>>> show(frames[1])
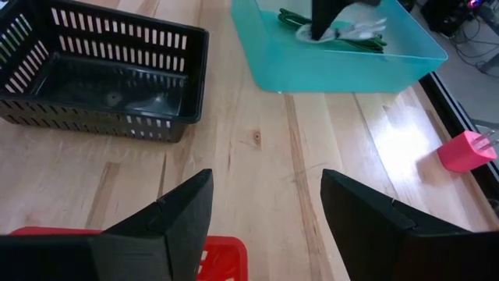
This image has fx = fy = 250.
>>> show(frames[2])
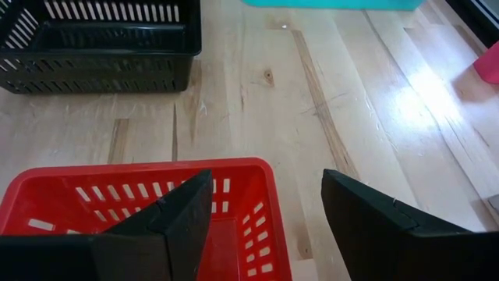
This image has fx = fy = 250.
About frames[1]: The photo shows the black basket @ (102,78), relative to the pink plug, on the left.
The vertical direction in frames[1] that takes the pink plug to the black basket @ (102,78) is up.
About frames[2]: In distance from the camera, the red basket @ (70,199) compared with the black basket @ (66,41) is closer.
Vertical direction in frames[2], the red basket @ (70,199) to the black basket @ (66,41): up.
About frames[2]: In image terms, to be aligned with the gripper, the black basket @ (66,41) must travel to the right.
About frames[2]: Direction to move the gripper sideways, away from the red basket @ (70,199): right.
